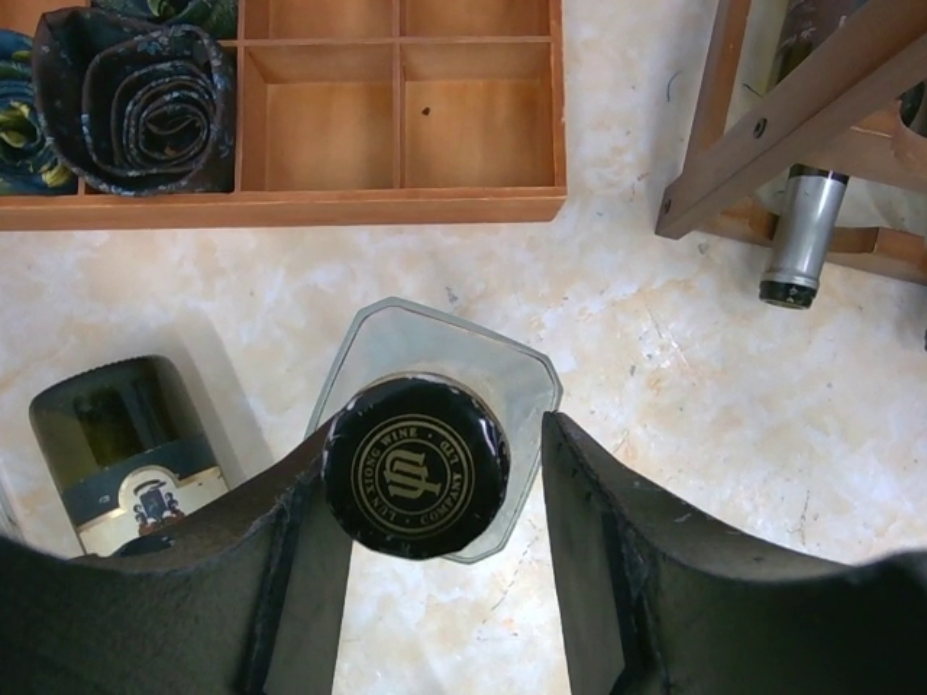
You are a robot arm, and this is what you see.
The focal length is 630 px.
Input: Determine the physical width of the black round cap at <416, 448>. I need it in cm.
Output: 2.8 centimetres.
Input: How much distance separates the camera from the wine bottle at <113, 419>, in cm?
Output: 30.4 centimetres.
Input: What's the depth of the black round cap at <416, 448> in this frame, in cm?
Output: 9.5 centimetres.
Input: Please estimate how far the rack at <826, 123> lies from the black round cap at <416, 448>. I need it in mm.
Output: 201 millimetres.
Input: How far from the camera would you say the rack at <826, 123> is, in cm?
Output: 21.3 centimetres.
